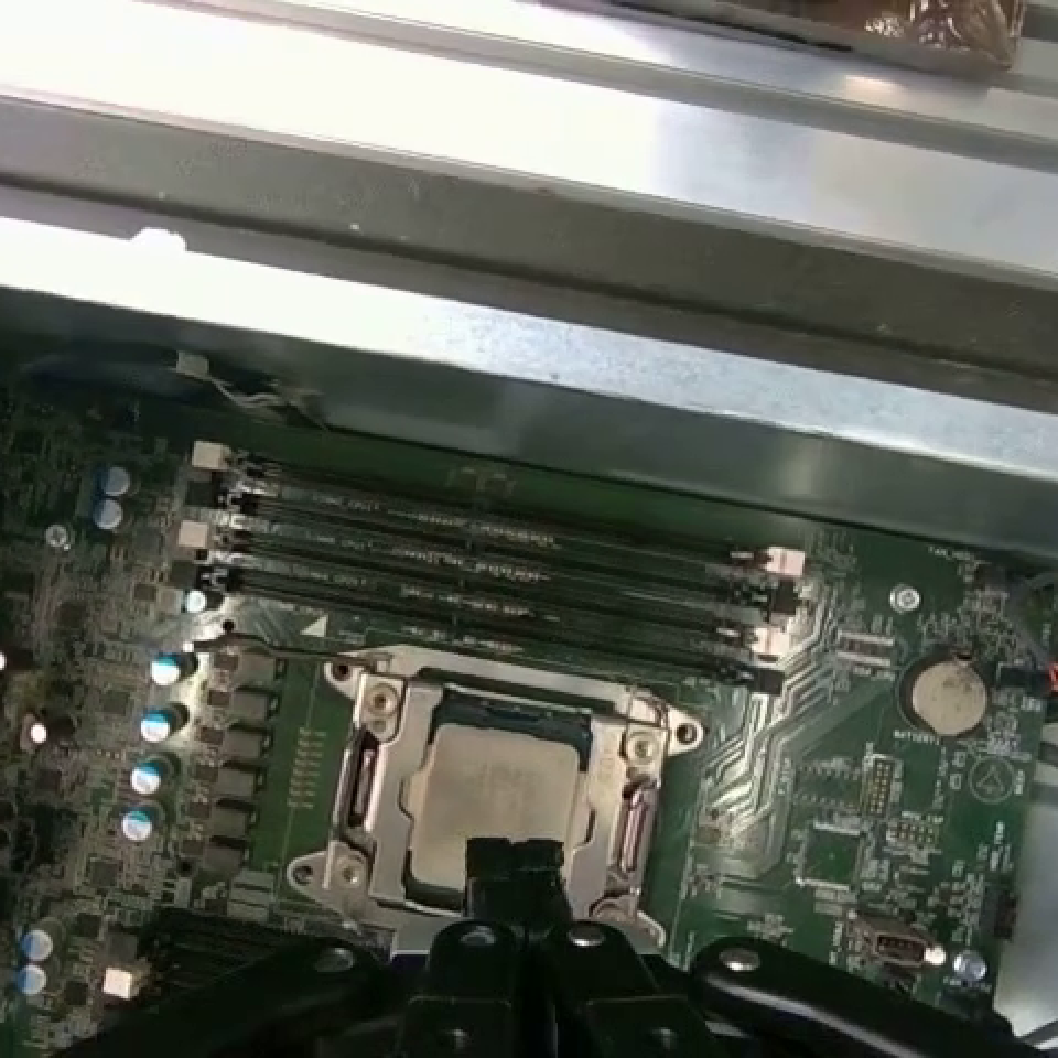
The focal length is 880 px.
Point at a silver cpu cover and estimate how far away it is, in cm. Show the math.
Pixel: (470, 748)
Edge pixels: (342, 776), (649, 833)
Span in the image = √((649 - 342)² + (833 - 776)²) = 312 px
Physical span ≈ 8.2 cm
Distance from the camera = focal length × physical span / span in the image = 880 × 8.2 / 312 = 23.1 cm
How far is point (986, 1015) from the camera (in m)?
0.229
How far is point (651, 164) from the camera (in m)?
0.260
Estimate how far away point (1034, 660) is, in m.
0.234
